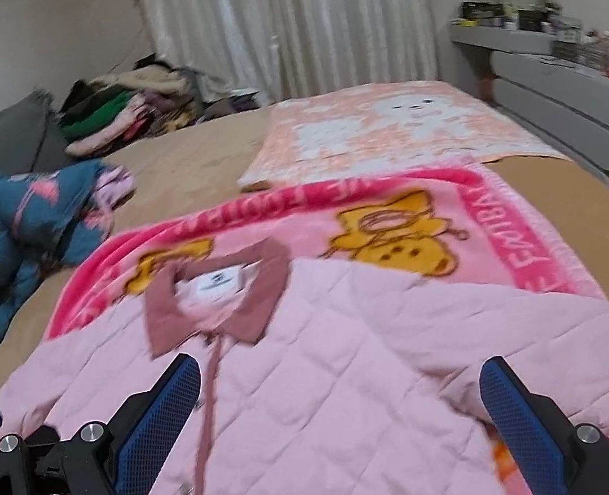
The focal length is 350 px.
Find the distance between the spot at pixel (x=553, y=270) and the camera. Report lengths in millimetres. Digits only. 376
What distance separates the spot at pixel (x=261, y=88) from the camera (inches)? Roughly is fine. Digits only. 97
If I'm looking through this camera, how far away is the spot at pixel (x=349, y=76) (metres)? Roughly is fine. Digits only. 2.42
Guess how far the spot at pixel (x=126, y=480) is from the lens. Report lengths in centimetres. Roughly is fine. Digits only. 6
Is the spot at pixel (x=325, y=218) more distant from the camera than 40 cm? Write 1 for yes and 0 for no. 1
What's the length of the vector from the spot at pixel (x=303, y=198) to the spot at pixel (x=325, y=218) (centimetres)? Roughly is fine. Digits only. 6
